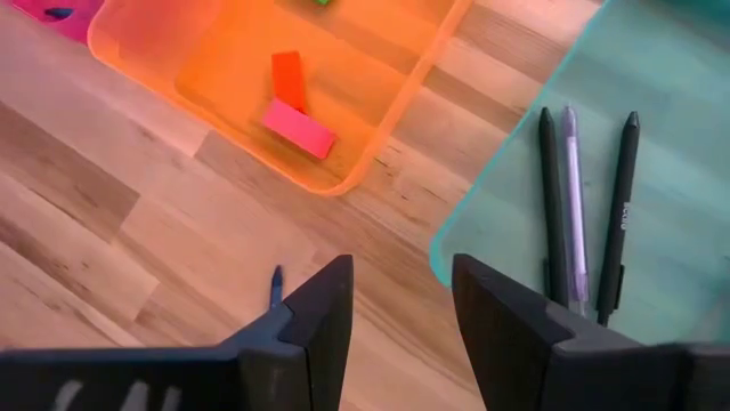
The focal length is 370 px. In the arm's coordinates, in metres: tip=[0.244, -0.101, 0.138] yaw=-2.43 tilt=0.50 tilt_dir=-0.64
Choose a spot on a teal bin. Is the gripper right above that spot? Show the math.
Teal bin: pixel (645, 64)
Going straight down, the gripper lands at: (413, 260)
Offset right in the image ≈ 0.166 m
Offset up in the image ≈ 0.138 m
Image right, in the arm's axes = (cos(yaw), sin(yaw)) = (cos(-2.43), sin(-2.43)) = (-0.757, -0.653)
Image up, in the arm's axes = (-sin(yaw), cos(yaw)) = (0.653, -0.757)
Move = offset right × image right + offset up × image up = 0.166 × (-0.757, -0.653) + 0.138 × (0.653, -0.757) = (-0.036, -0.213) m
Target = tip + move = (0.244, -0.101) + (-0.036, -0.213) = (0.208, -0.314) m
Distance to move = √((-0.036)² + (-0.213)²) = 0.216 m
Lined up (within 0.02 m)? 0.216 ≥ 0.02, so no
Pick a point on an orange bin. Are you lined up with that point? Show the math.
Orange bin: pixel (194, 46)
Going straight down, the gripper lands at: (413, 260)
Offset right in the image ≈ -0.168 m
Offset up in the image ≈ 0.166 m
Image right, in the arm's axes = (cos(yaw), sin(yaw)) = (cos(-2.43), sin(-2.43)) = (-0.757, -0.653)
Image up, in the arm's axes = (-sin(yaw), cos(yaw)) = (0.653, -0.757)
Move = offset right × image right + offset up × image up = -0.168 × (-0.757, -0.653) + 0.166 × (0.653, -0.757) = (0.236, -0.016) m
Target = tip + move = (0.244, -0.101) + (0.236, -0.016) = (0.480, -0.117) m
Distance to move = √(0.236² + (-0.016)²) = 0.237 m
Lined up (within 0.02 m)? 0.237 ≥ 0.02, so no
